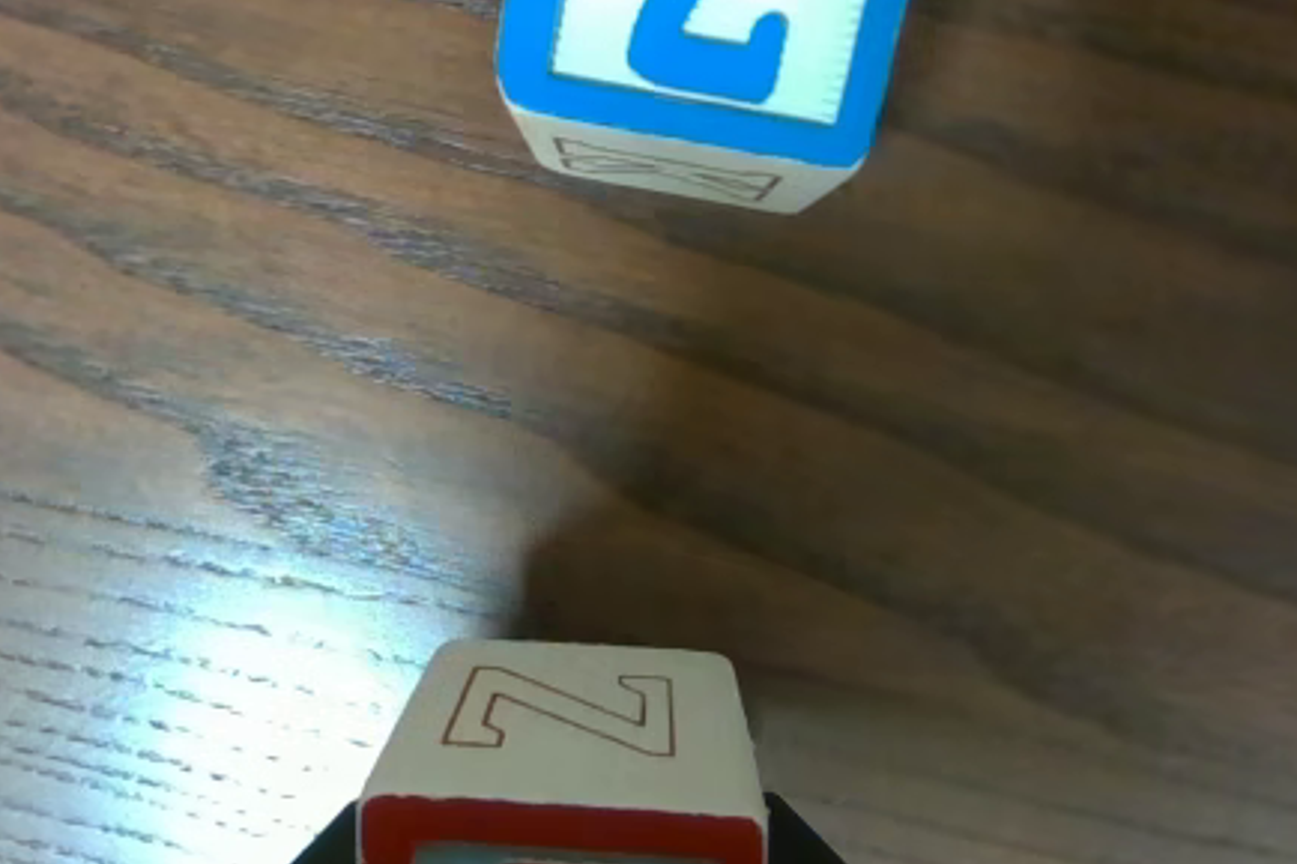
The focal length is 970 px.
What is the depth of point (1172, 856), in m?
0.112
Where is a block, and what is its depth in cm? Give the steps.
Location: (563, 802)
Opposite edges: (360, 849), (766, 849)
Apparent size = 766 - 360 = 406 px
Actual size ≈ 3.0 cm
Distance = focal length · actual size / apparent size = 970 · 3.0 / 406 = 7.2 cm
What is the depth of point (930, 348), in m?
0.104
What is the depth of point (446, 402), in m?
0.110
